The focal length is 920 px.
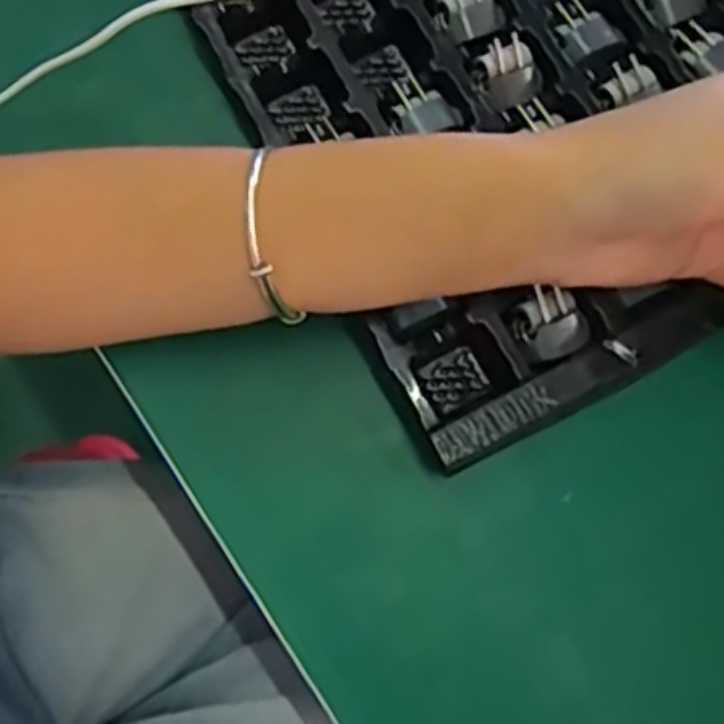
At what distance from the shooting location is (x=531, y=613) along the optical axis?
14.49 inches

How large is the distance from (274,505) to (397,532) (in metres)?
0.047

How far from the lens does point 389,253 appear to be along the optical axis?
0.304 meters

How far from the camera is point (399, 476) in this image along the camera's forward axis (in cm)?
36.8

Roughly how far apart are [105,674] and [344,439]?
0.683ft

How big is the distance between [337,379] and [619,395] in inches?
4.37

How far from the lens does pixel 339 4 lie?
0.390 m

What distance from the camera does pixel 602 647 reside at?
14.52 inches

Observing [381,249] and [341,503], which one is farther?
[341,503]

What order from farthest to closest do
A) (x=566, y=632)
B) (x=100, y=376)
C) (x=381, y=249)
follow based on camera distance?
1. (x=100, y=376)
2. (x=566, y=632)
3. (x=381, y=249)

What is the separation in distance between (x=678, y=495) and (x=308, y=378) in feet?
0.488

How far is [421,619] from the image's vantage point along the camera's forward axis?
1.179ft

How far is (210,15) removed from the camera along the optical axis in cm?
34.8

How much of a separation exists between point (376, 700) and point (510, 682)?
0.049 meters

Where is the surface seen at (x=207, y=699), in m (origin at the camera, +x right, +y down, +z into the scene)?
(-0.077, 0.158, 0.462)

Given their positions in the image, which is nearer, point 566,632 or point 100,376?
point 566,632

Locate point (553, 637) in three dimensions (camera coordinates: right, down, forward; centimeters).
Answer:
(6.8, 9.8, 36.7)

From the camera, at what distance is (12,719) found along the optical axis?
419mm

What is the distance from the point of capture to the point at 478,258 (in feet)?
0.998

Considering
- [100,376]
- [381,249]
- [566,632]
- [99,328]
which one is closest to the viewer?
[381,249]

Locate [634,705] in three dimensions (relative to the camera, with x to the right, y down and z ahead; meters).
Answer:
(0.094, 0.118, 0.362)

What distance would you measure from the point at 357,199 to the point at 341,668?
0.171 m
